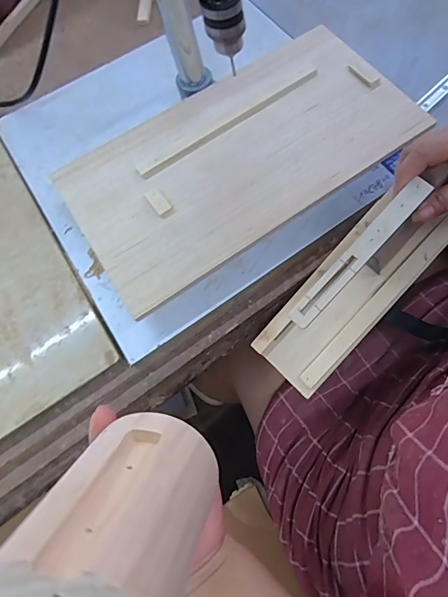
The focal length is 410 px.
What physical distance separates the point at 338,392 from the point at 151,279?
0.855ft

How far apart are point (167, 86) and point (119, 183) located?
0.191 metres

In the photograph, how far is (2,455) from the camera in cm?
42.4

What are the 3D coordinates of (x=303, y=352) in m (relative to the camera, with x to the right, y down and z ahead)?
(0.080, 0.051, 0.386)

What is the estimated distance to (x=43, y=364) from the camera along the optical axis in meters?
0.434

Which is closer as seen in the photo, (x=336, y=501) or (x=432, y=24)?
(x=336, y=501)

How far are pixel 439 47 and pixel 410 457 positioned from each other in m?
0.528

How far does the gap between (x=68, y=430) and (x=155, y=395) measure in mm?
84

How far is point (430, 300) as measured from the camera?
1.641 ft

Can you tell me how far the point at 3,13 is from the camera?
0.620m

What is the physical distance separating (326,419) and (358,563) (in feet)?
0.477

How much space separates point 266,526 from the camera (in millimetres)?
509

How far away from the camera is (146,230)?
0.433 metres

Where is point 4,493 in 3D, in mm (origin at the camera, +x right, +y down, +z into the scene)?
(-196, 178, 422)

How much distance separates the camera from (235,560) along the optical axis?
28.0cm

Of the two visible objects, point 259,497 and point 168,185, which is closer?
point 168,185

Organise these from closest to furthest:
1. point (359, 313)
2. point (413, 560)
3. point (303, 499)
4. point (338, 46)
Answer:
point (413, 560)
point (359, 313)
point (303, 499)
point (338, 46)

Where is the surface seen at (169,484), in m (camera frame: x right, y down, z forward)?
(-0.024, 0.091, 0.211)

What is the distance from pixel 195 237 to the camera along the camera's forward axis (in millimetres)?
424

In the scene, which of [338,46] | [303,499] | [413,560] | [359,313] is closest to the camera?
[413,560]

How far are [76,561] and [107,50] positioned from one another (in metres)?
0.641

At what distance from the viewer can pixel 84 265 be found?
1.540 ft

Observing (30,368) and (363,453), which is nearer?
(363,453)
